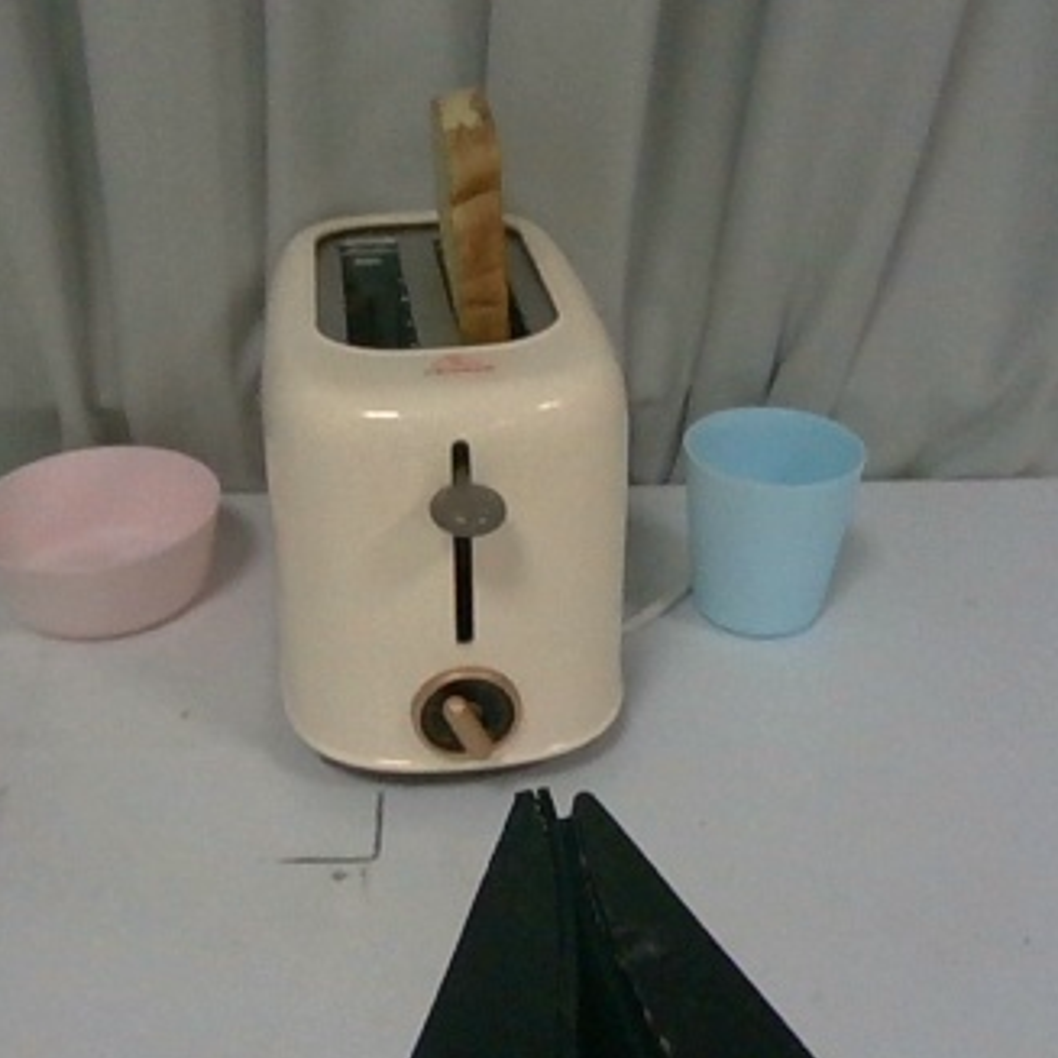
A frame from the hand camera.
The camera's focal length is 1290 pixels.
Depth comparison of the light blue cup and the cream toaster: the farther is the light blue cup.
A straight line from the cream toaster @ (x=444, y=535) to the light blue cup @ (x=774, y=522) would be 0.177 m long.
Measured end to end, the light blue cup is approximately 0.105 m.
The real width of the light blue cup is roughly 0.067 m.
